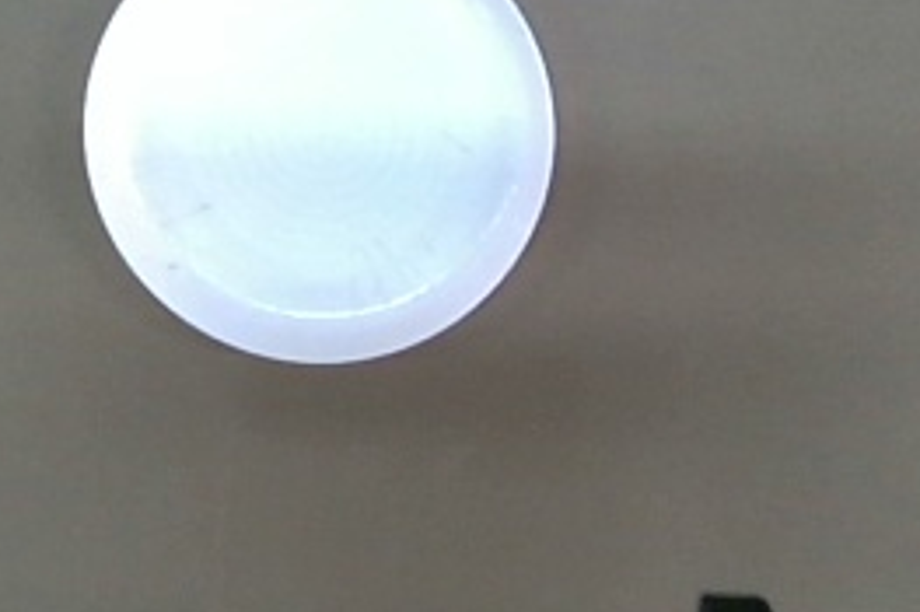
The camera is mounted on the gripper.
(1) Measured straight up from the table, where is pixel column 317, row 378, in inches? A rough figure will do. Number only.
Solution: 0
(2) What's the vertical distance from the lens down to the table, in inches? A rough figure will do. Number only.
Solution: 21
